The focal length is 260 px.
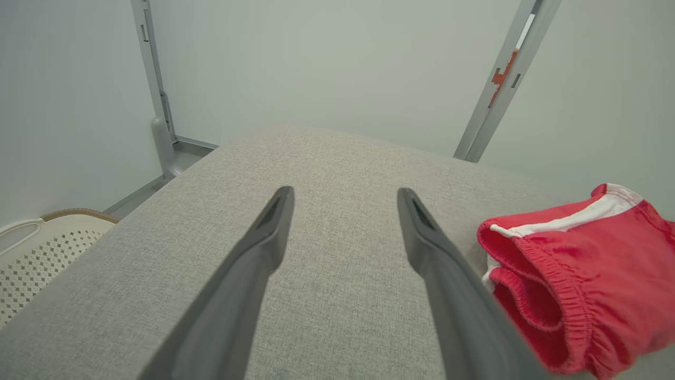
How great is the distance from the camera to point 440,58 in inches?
25.26

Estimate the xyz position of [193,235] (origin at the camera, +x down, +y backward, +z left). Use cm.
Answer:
(5.1, -24.3, 13.7)

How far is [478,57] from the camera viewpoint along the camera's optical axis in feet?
2.046

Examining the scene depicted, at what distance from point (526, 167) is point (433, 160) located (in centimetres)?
48.9

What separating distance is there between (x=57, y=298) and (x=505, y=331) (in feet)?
0.951

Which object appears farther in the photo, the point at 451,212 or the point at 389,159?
the point at 389,159

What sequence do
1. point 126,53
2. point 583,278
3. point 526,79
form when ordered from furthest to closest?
point 526,79 → point 126,53 → point 583,278

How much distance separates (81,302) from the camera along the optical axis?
0.597 feet

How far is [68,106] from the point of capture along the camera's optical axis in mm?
458

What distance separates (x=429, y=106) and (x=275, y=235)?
72.0 centimetres

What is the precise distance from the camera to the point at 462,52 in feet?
2.051

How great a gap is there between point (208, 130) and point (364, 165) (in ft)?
2.411

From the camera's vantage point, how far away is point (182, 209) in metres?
0.272

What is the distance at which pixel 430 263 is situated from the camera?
0.246 ft

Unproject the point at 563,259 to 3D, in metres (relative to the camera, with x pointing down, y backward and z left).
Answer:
(0.063, -0.200, -0.184)

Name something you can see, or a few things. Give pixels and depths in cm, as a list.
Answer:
- elastic waistband (549, 285): 18.6 cm

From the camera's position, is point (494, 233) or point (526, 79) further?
point (526, 79)

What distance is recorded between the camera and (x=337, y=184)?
331 mm
